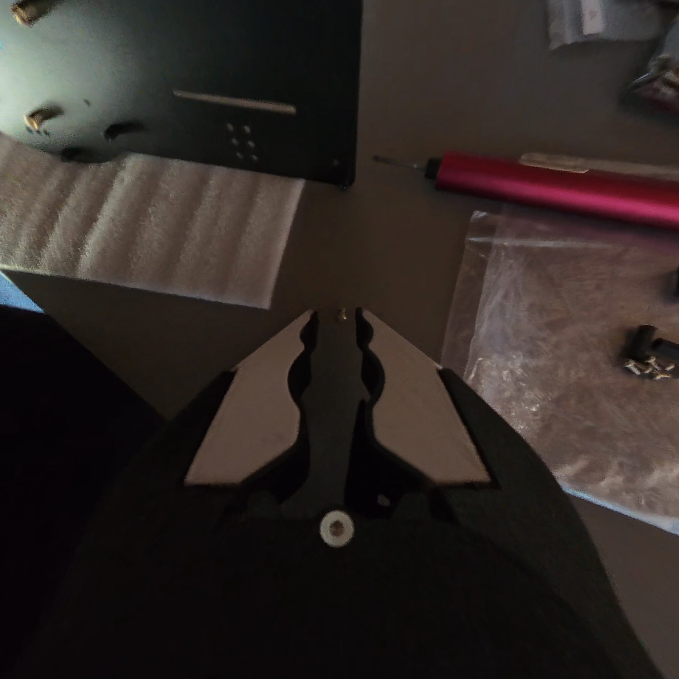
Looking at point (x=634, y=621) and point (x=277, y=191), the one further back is point (x=277, y=191).
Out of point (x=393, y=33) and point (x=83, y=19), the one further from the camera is point (x=393, y=33).
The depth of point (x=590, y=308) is 140 millimetres.
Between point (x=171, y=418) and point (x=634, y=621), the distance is 221 millimetres.
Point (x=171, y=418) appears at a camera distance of 159 millimetres.
